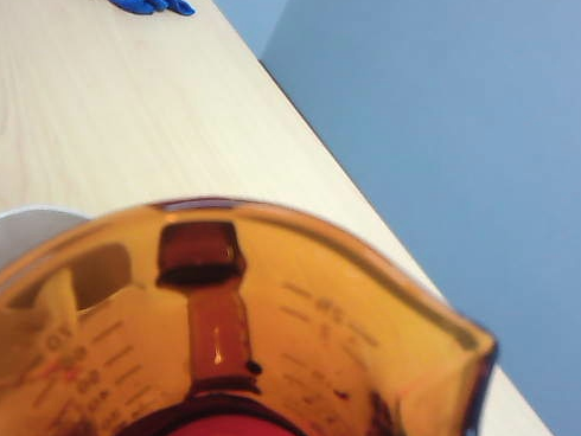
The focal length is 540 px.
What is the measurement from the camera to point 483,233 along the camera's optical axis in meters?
1.694

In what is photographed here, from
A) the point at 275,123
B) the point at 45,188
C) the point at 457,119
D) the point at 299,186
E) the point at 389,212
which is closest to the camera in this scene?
the point at 45,188

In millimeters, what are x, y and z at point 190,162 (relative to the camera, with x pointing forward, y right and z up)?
(538, -100, 55)

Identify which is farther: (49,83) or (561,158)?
(561,158)

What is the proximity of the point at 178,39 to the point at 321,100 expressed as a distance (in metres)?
1.566

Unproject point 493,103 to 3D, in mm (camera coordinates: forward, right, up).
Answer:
(1639, 612, 345)

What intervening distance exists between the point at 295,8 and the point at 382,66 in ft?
1.934

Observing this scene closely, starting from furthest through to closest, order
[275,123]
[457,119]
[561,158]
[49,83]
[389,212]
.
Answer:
[389,212] → [457,119] → [561,158] → [275,123] → [49,83]

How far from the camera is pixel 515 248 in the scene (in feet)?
5.304

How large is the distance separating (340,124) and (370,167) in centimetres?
23.7

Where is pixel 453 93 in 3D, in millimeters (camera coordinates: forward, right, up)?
(1745, 524, 402)

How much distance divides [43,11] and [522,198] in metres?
1.381

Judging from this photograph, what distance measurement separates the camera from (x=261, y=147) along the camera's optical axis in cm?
62.5

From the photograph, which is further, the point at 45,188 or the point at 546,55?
the point at 546,55

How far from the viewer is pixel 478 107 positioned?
1.680m

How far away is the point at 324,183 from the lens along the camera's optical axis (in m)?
0.637

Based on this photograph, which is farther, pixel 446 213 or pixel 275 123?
pixel 446 213

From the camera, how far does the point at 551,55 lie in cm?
149.7

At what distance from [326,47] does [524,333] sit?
1.306 meters

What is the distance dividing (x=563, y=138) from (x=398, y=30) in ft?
2.310

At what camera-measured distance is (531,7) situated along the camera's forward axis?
152.9 cm

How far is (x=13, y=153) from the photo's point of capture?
43.3 centimetres

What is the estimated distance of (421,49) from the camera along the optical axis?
72.09 inches
